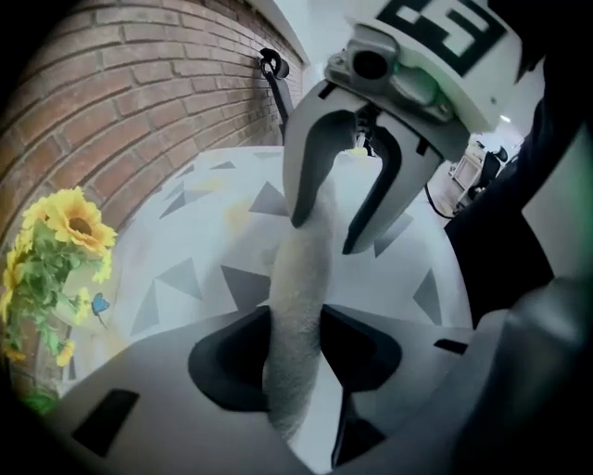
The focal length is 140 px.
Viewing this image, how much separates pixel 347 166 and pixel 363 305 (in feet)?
0.906

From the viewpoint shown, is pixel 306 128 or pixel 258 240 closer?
pixel 306 128

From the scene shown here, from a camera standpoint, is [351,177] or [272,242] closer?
[272,242]

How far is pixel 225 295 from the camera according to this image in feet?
0.406

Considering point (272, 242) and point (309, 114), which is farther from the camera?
point (272, 242)

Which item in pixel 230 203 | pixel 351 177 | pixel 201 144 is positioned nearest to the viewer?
pixel 230 203

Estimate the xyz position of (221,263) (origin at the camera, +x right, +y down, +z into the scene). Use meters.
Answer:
(-0.079, 0.028, 0.144)

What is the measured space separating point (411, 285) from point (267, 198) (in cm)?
22.3

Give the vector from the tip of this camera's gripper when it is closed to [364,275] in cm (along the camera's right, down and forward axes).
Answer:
(6.8, -1.5, 2.5)

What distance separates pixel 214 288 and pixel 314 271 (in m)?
0.103

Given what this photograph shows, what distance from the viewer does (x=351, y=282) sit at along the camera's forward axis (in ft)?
0.431

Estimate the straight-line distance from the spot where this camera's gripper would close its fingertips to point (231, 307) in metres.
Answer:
0.068

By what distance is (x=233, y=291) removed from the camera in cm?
12.6

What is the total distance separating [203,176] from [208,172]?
0.81 inches

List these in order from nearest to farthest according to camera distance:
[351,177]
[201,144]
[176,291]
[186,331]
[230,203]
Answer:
[186,331], [176,291], [230,203], [351,177], [201,144]

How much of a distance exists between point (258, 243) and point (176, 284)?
0.108 meters

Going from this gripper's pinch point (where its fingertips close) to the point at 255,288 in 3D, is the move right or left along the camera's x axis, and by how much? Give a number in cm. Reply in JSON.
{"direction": "left", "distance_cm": 4.5}

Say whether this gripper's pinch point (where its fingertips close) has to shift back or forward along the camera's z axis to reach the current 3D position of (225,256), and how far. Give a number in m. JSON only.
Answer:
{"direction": "forward", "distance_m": 0.040}

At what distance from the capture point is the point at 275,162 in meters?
0.283

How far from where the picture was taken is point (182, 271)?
137 millimetres

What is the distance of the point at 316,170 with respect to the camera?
9.8 centimetres

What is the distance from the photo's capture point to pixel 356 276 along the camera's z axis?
5.33 inches

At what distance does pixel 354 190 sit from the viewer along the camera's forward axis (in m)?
0.221

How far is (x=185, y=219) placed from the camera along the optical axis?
0.187 m

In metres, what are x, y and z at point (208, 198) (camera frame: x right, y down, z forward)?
(-0.146, -0.070, 0.216)

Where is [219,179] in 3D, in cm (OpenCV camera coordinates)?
(-15.0, -12.0, 25.1)

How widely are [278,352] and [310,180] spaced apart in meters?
0.124
